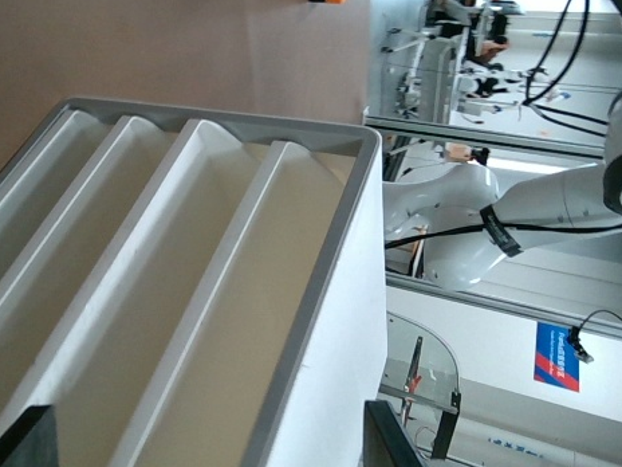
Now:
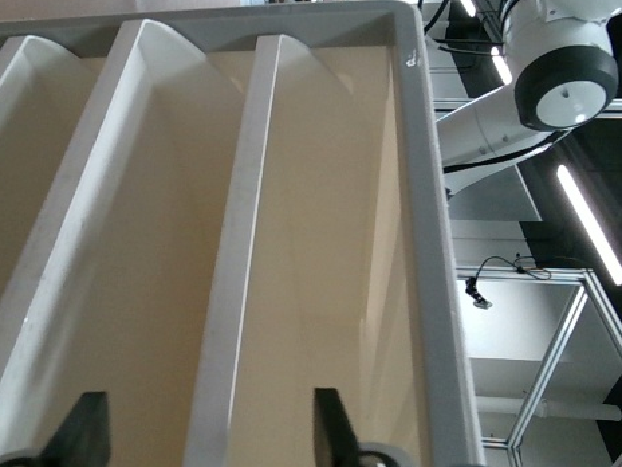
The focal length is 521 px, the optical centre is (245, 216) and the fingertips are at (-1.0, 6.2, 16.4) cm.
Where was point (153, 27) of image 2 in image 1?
[207, 125]
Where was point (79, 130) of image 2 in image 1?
[143, 193]
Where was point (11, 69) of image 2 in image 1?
[120, 136]
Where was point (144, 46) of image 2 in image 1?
[202, 134]
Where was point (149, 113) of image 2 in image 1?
[202, 174]
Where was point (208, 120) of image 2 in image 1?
[241, 182]
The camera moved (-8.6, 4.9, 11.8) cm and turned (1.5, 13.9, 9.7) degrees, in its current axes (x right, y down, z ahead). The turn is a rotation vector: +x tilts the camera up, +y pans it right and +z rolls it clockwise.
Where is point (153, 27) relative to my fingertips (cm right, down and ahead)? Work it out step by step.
Match in image 1: (207, 125)
Lens distortion: small
Corrected for the turn = (207, 125) rotated by (-1.5, -13.9, -9.7) degrees = (61, 154)
Disparity in y = 154 − 27 = 127 px
Pixels from centre = 154 − 216 = -62 px
Depth = (focal length × move down − pixels from centre × move ahead) ÷ disparity = (521 × 4.9 − (-62) × 11.8) ÷ 127 = (2552.9 − (-731.6)) ÷ 127 = 3284.5 ÷ 127 = 25.9 cm
Right of the camera = (x − centre x) × depth ÷ focal length = (153 − 245) × 25.9 ÷ 521 = -4.6 cm
Down from the camera = (y − centre y) × depth ÷ focal length = (27 − 216) × 25.9 ÷ 521 = -9.4 cm
From the fingertips = (right, down, depth) − fingertips = (-4.6, -9.4, 25.9) − (-1.0, 6.2, 16.4) = (-3.6, -15.6, 9.5) cm
Would closing now pinch that exact spot? no
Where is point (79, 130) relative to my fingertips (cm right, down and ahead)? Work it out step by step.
Match in image 1: (143, 193)
Lens distortion: small
Corrected for the turn = (143, 193) rotated by (-1.5, -13.9, -9.7) degrees = (1, 236)
Disparity in y = 236 − 130 = 106 px
Pixels from centre = 236 − 216 = 20 px
Depth = (focal length × move down − pixels from centre × move ahead) ÷ disparity = (521 × 4.9 − 20 × 11.8) ÷ 106 = (2552.9 − 236) ÷ 106 = 2316.9 ÷ 106 = 21.9 cm
Right of the camera = (x − centre x) × depth ÷ focal length = (79 − 245) × 21.9 ÷ 521 = -7.0 cm
Down from the camera = (y − centre y) × depth ÷ focal length = (130 − 216) × 21.9 ÷ 521 = -3.6 cm
From the fingertips = (right, down, depth) − fingertips = (-7.0, -3.6, 21.9) − (-1.0, 6.2, 16.4) = (-6.0, -9.8, 5.5) cm
Would closing now pinch that exact spot? no
